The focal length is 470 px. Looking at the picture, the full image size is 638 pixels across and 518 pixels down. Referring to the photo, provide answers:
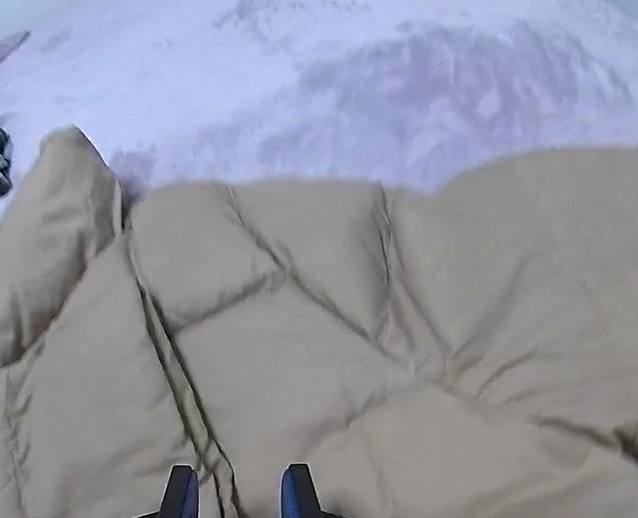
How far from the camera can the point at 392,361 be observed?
16.8cm

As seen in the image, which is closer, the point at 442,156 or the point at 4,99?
the point at 442,156

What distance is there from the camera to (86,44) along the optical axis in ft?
2.258

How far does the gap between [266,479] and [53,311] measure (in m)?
0.145

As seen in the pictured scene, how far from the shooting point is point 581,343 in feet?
0.509

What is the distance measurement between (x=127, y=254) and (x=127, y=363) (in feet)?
0.209

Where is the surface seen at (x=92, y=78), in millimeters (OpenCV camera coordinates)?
(-290, -264, 554)

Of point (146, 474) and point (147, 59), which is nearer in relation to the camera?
point (146, 474)

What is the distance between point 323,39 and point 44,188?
314mm

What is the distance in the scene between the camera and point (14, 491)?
0.505ft

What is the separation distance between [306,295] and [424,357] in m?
0.054

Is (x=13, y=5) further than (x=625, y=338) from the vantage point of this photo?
Yes

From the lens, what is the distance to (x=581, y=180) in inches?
8.40

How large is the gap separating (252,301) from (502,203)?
4.96 inches

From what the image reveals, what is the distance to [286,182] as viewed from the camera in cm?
24.7

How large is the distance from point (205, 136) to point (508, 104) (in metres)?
0.217

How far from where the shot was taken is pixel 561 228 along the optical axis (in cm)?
19.5

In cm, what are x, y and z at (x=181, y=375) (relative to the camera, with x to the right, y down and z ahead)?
(-5.6, 4.7, 18.2)

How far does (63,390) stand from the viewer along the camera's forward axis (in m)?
0.179

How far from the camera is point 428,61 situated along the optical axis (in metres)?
0.347

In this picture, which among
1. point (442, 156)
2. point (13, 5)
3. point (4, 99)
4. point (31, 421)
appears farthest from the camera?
point (13, 5)

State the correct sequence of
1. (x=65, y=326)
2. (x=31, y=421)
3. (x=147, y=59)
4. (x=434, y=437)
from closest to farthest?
(x=434, y=437)
(x=31, y=421)
(x=65, y=326)
(x=147, y=59)

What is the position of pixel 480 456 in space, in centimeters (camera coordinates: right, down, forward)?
(5.5, 6.0, 13.5)
